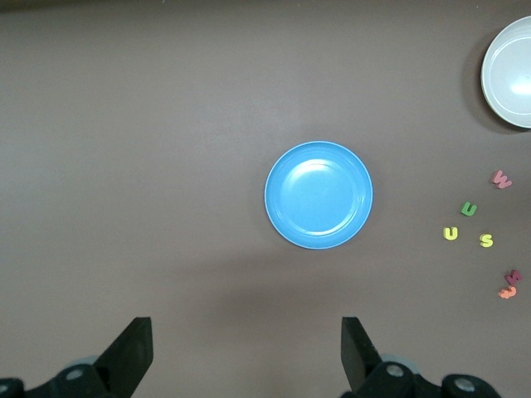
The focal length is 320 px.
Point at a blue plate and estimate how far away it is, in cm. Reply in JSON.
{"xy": [318, 195], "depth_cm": 60.4}
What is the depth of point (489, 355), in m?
0.636
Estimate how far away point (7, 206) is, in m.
0.609
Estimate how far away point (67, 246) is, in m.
0.615
